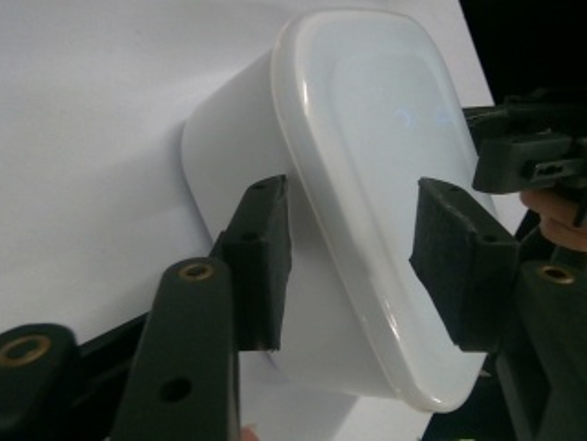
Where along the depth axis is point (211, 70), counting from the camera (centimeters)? 16.1 centimeters.
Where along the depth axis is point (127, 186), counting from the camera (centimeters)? 12.6 centimeters.
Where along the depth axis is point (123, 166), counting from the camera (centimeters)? 12.7 centimeters.
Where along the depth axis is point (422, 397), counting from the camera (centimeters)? 10.4 centimeters.
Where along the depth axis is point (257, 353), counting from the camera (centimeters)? 14.7 centimeters.
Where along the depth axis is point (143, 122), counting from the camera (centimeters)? 13.5 centimeters.
